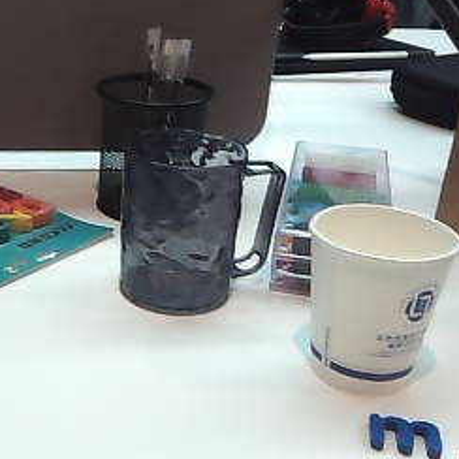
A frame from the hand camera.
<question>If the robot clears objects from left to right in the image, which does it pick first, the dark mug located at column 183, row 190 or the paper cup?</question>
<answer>The dark mug.</answer>
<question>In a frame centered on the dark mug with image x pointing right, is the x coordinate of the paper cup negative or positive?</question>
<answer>Positive.</answer>
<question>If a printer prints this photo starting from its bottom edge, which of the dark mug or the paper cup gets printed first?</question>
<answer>The paper cup.</answer>
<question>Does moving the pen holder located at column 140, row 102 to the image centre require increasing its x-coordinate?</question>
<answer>Yes.</answer>
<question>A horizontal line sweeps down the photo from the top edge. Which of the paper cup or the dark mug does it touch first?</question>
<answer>The dark mug.</answer>
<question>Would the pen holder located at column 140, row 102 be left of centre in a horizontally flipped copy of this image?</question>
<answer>No.</answer>
